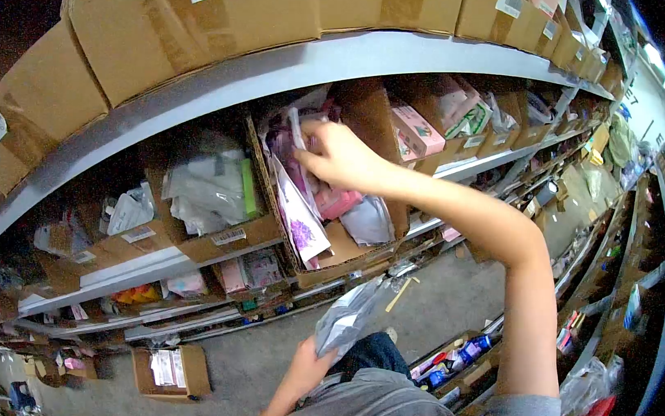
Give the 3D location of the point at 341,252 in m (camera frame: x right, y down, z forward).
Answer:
(0.014, 0.067, 0.376)

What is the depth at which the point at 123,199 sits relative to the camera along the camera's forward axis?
0.292 meters

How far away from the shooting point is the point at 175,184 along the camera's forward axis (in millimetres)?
309

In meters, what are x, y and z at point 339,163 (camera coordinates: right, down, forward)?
(0.007, -0.043, 0.242)

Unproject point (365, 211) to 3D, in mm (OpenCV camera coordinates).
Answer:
(51, 5, 383)

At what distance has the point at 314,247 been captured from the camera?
0.852 feet

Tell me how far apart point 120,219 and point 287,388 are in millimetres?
363

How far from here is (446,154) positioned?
450 millimetres

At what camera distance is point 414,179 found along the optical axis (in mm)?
240

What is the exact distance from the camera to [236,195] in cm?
35.7

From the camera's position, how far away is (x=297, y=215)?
0.267m

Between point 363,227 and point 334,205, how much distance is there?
54 millimetres

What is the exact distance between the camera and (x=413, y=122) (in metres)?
0.419

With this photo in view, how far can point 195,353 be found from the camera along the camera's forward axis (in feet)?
3.395

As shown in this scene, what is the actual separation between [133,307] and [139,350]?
2.414 ft
